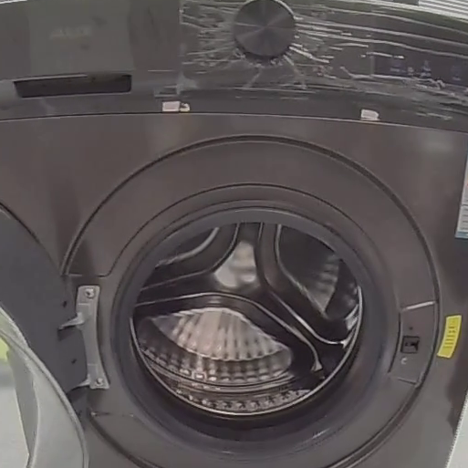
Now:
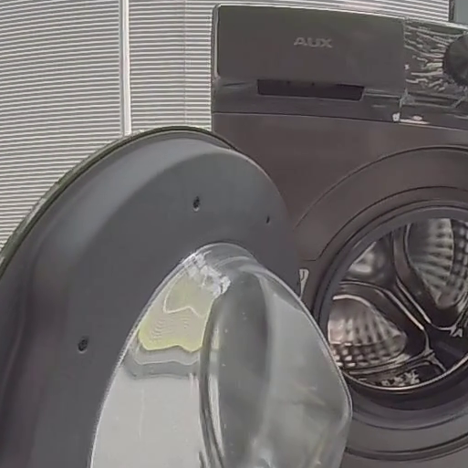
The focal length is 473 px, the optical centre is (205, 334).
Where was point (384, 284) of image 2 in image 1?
[255, 295]
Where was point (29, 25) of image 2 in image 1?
out of view
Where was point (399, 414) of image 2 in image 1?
[234, 445]
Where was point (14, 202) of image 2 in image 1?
out of view
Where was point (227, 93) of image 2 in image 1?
out of view
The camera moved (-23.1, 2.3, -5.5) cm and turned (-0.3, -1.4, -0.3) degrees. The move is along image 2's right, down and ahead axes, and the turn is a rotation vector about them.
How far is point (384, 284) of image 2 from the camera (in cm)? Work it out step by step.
Same point in image 1: (255, 295)
Lens distortion: too large to triangulate
Estimated depth ~ 86.3 cm
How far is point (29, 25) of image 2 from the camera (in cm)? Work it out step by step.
Same point in image 1: out of view, so can't triangulate
Estimated depth ~ 108.0 cm
